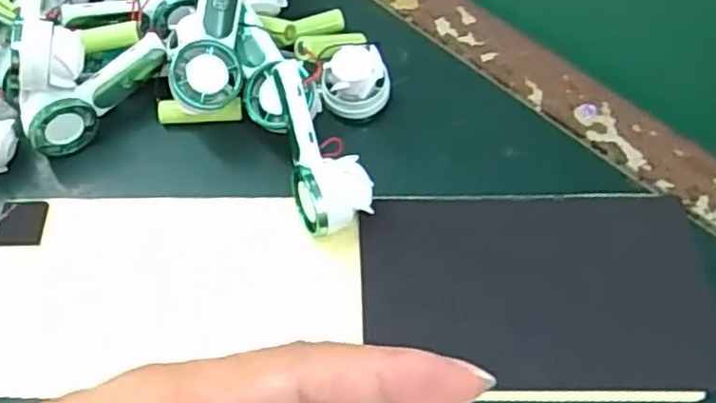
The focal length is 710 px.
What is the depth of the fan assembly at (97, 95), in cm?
43.2
